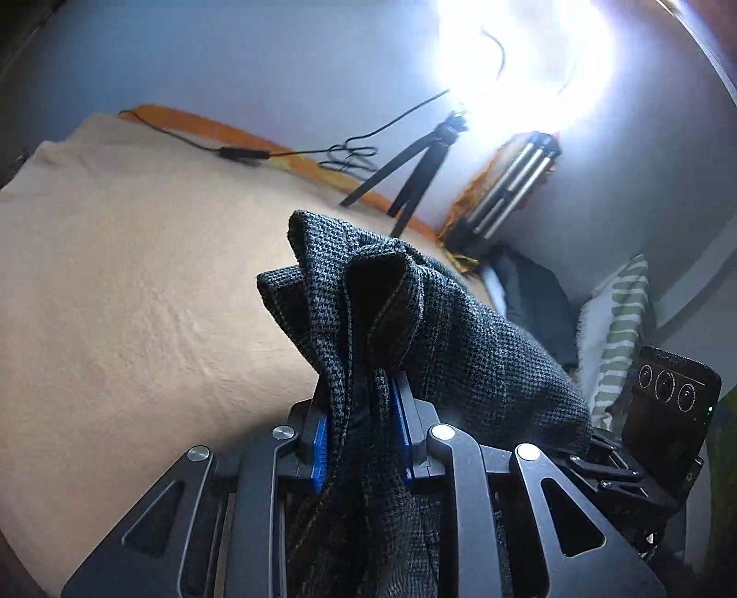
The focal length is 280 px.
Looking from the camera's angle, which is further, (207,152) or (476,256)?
(476,256)

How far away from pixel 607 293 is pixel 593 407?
348 millimetres

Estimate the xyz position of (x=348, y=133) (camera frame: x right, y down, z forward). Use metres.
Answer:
(-0.026, -0.280, 0.403)

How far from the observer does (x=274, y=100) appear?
34.8cm

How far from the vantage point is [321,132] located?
40.0 centimetres

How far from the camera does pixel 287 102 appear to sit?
354 mm

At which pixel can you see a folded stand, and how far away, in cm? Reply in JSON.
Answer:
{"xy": [511, 184], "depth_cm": 41.8}

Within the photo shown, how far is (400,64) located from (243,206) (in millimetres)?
322

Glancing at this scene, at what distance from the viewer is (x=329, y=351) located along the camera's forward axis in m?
0.103

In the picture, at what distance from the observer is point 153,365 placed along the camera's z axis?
13.8cm

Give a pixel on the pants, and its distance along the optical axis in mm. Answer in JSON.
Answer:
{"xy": [414, 331], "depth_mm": 114}

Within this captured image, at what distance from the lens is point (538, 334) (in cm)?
44.7

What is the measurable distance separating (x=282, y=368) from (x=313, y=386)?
0.026 meters

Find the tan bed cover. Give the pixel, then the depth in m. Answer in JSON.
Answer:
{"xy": [138, 299], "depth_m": 0.153}

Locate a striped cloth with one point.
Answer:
(622, 322)

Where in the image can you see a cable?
(276,154)

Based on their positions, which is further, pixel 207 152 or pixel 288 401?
pixel 207 152

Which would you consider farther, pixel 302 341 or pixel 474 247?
pixel 474 247

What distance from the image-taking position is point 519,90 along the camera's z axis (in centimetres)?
31.7

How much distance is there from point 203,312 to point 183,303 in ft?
0.057

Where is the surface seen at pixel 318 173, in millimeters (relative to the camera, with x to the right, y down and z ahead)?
(-72, -211, 415)

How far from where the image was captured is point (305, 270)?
0.107 m
